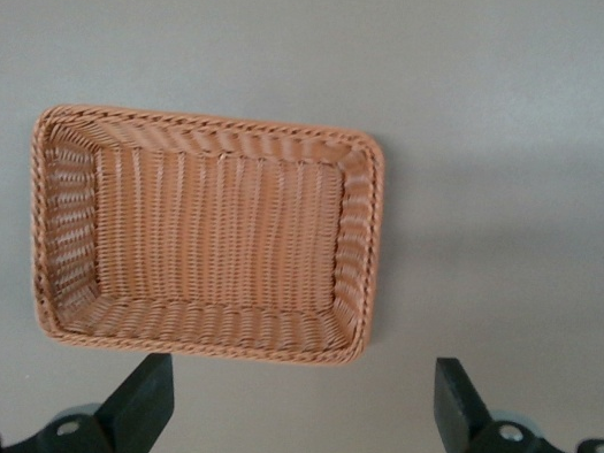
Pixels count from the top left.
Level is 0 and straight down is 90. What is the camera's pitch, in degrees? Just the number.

80

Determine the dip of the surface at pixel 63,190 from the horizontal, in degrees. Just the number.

67

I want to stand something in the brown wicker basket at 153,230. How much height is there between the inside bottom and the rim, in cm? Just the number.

5.8

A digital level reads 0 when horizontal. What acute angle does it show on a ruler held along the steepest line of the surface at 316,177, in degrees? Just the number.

1

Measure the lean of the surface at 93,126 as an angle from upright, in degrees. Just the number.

24

